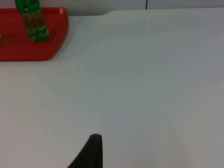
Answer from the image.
The tray at (21,49) appears at a camera distance of sixty-one centimetres.
The surface at (155,28) appears at a camera distance of sixty-five centimetres.
The surface at (134,34) appears at a camera distance of sixty-four centimetres.
The surface at (184,70) appears at a camera distance of fifty-three centimetres.
